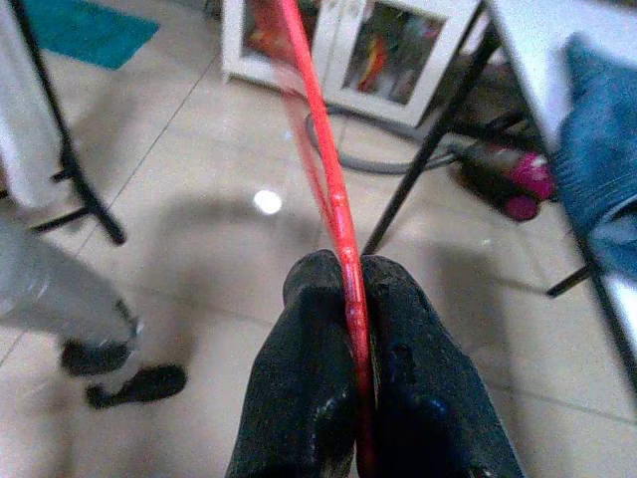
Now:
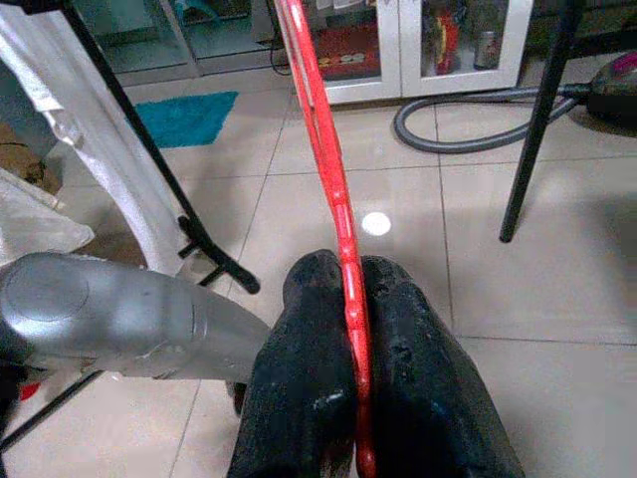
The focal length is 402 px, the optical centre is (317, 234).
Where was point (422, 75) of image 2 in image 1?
[344, 85]
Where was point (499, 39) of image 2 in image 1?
[415, 80]
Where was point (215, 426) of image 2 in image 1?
[35, 369]
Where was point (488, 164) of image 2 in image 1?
[372, 187]
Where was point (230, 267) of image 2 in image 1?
[98, 210]
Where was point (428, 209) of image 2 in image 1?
[310, 211]
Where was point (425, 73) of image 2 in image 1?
[347, 84]
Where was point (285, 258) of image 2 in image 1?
[161, 217]
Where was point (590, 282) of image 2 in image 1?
hidden
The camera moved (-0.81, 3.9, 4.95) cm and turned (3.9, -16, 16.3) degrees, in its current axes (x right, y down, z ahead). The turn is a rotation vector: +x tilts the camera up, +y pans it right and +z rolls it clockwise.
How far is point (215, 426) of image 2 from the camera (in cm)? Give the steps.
Same point in image 1: (35, 369)
Lens distortion: small
Without the rotation = (35, 369) rotated by (-3.9, 16, -16.3) degrees = (217, 433)
Disparity in y = 433 − 426 = 7 px, too small to triangulate
Depth ≈ 79.7 cm
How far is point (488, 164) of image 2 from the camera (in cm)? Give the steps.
Same point in image 1: (372, 187)
Lens distortion: small
Without the rotation = (372, 187) rotated by (-3.9, 16, -16.3) degrees = (479, 181)
Disparity in y = 181 − 164 = 17 px
Pixels from centre = 181 − 234 = -53 px
Depth = (focal length × move down − pixels from centre × move ahead) ÷ disparity = (402 × 3.9 − (-53) × 4.95) ÷ 17 = (1567.8 − (-262.35)) ÷ 17 = 1830.15 ÷ 17 = 107.7 cm
